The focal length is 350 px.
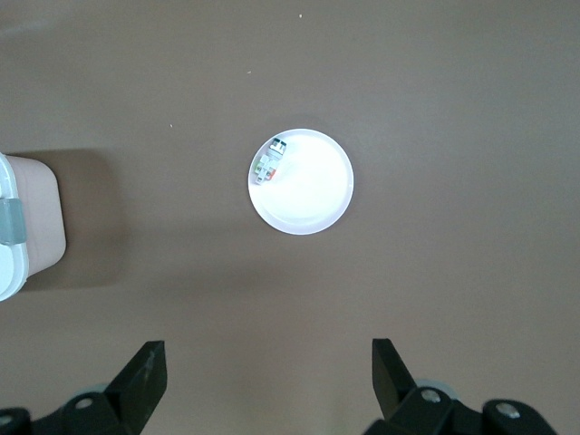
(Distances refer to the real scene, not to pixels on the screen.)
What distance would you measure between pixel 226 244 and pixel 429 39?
50.5 centimetres

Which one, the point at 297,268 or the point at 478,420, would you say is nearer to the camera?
the point at 478,420

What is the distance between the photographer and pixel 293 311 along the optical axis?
2.164 ft

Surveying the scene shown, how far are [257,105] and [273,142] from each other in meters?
0.079

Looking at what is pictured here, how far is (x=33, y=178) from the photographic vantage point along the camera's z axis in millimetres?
559

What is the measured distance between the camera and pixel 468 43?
1.955 ft

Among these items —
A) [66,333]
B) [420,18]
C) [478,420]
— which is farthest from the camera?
[66,333]

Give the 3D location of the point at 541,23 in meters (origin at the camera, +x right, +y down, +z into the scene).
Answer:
(0.422, -0.332, 0.589)

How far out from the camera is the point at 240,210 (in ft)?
2.097

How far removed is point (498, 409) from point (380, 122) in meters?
0.572

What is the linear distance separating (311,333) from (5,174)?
21.63 inches

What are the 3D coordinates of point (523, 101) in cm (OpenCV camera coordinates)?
(40.3, -20.6, 60.5)

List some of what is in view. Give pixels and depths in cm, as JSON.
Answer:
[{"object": "pink plate", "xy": [313, 194], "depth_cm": 62.8}]

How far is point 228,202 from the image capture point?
2.092ft

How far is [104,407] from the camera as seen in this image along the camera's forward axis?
102 millimetres

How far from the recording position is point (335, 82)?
0.608 m

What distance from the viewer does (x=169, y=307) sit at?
0.664 meters

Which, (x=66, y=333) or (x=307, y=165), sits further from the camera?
(x=66, y=333)
